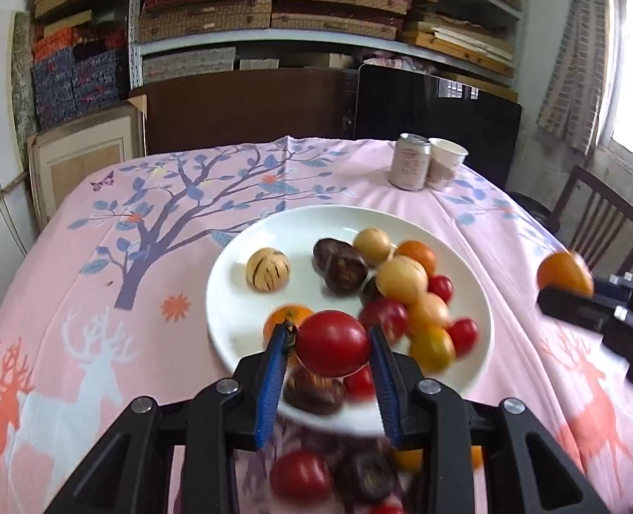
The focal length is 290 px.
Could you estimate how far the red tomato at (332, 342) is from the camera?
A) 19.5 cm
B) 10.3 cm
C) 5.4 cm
B

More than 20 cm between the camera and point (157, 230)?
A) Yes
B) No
A

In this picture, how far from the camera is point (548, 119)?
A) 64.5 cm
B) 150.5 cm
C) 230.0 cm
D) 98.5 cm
D

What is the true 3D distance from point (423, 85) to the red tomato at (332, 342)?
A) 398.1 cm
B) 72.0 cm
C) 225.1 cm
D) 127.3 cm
D

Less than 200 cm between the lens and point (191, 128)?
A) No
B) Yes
B

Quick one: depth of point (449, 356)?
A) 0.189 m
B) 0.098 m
A

